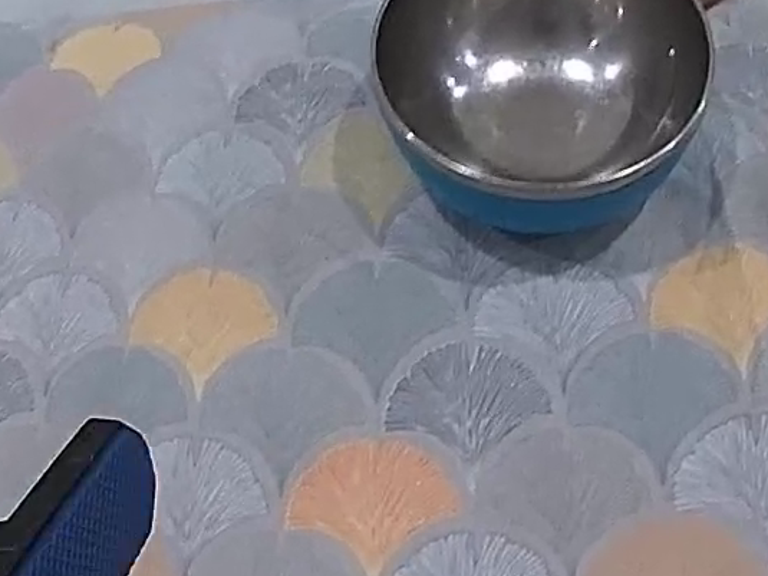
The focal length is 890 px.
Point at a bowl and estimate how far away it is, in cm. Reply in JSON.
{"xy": [546, 81], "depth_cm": 34.3}
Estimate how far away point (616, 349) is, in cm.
30.2
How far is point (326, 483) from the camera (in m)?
0.28
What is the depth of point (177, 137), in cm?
35.5
